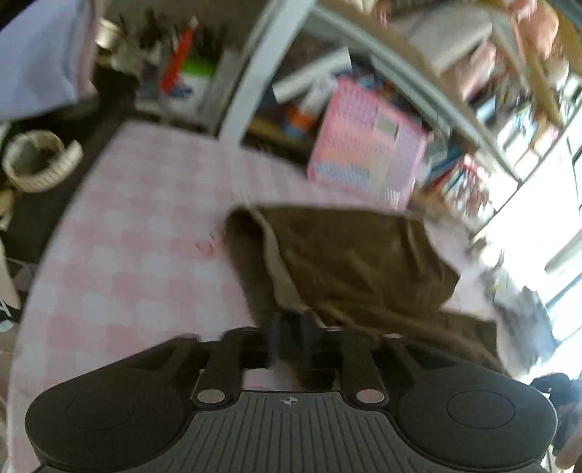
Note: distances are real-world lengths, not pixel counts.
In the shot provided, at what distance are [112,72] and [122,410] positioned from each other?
498 mm

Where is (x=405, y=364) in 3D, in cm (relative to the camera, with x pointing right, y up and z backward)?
(3.4, -3.3, -7.0)

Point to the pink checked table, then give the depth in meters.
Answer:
(138, 237), 0.240 meters

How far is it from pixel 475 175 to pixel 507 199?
0.564 feet

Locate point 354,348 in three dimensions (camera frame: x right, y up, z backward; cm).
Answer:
(2.1, -3.2, -8.5)

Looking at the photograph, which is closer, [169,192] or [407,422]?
[407,422]

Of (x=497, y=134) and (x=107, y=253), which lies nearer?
(x=107, y=253)

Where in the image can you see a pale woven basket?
(40, 160)

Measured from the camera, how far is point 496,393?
1.92 inches

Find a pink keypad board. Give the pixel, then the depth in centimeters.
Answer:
(364, 153), 52.1 centimeters

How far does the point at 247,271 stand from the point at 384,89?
50.8 cm

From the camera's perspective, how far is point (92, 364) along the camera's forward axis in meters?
0.146

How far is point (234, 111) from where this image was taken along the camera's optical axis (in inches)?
16.18

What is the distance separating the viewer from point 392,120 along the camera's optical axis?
1.704ft

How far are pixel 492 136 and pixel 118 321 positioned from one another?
0.837 meters

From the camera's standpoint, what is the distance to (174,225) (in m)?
0.272

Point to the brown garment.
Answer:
(357, 262)

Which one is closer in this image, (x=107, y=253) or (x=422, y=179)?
(x=107, y=253)

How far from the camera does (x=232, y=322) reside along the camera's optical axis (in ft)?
0.768

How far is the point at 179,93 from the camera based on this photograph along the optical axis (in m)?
0.403

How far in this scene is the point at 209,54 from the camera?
0.457 meters
